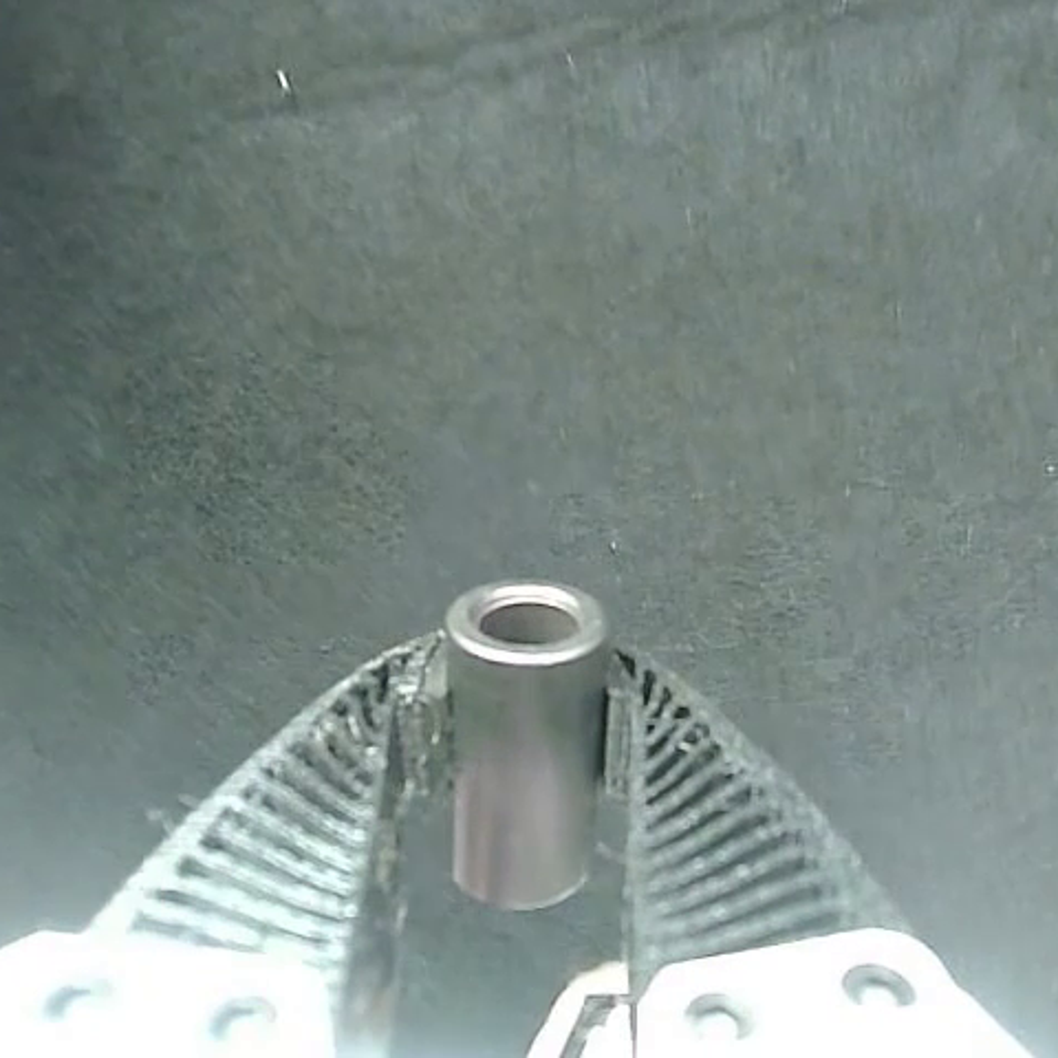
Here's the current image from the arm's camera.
**Question:** How much does the grey sleeve measure along its longest side (centimetres)?
**Answer:** 4.3 centimetres

**Question:** In this image, is the grey sleeve narrower than 3 centimetres?
**Answer:** yep

**Question:** Estimate the camera's range to the grey sleeve. I need it in centimetres.
**Answer:** 12.1 centimetres

